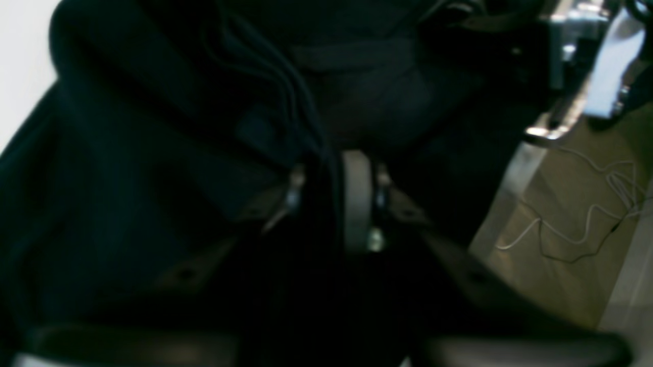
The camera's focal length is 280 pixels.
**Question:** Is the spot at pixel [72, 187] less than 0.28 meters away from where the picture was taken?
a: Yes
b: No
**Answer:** a

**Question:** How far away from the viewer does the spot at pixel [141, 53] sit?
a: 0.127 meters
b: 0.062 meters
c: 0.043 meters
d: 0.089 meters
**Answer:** a

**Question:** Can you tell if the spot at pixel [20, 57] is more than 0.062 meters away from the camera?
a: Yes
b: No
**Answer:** a

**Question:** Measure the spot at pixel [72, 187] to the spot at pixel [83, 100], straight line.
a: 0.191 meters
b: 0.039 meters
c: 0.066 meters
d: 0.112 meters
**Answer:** b

